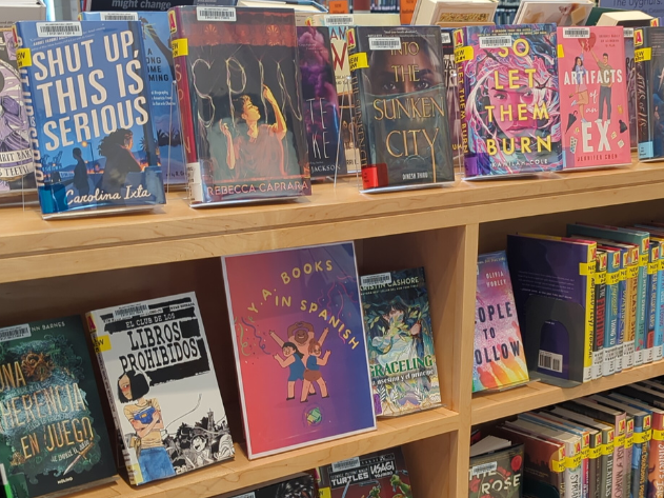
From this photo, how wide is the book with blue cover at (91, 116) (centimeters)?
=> 14.0 centimeters or so.
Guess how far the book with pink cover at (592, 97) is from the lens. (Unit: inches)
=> Roughly 72.0 inches.
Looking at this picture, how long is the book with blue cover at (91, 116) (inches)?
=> I'd put the book with blue cover at (91, 116) at 8.6 inches.
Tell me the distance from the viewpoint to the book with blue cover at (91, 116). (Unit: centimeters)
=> That's 149.0 centimeters.
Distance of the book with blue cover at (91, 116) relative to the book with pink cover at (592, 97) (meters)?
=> roughly 0.739 meters
